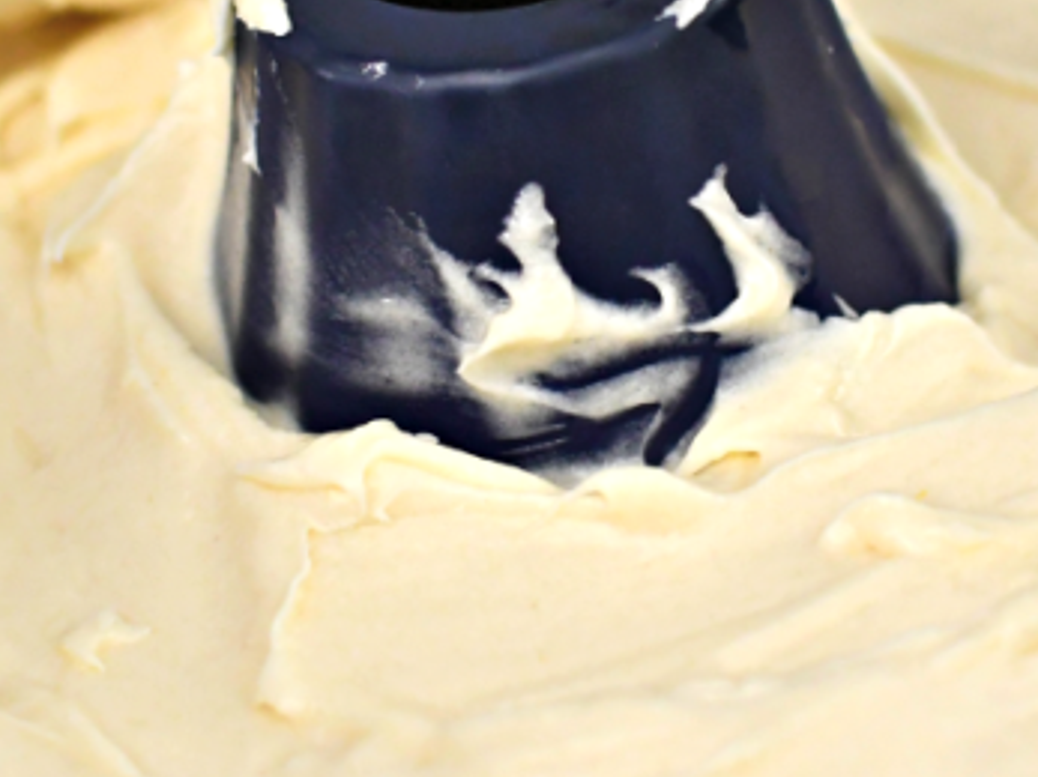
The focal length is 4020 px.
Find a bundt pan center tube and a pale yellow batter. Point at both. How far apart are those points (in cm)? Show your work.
Bundt pan center tube: pixel (542, 127), depth ≈ 33.3 cm
Pale yellow batter: pixel (874, 548), depth ≈ 32.8 cm
Offset across the image ≈ 4.4 cm
Depth offset = 33.3 - 32.8 = 0.5 cm
Distance = √(offset across the image² + depth offset²) = √(4.4² + 0.5²) = 4.4 cm
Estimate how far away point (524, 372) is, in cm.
34.8
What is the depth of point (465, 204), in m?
0.339
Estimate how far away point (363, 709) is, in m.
0.324
